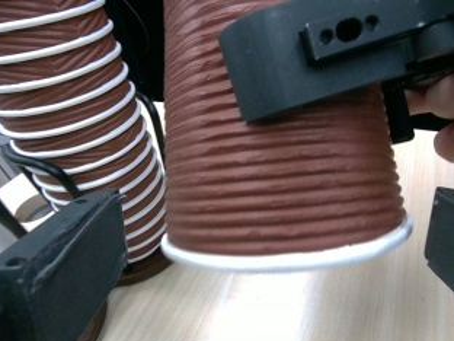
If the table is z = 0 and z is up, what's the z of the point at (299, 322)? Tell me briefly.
Relative to the table, the height of the point at (299, 322) is 0.000 m.
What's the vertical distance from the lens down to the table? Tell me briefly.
The lens's height over the table is 0.224 m.
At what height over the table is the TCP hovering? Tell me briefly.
To bring its tips level with the table, the hand must descend 0.145 m.
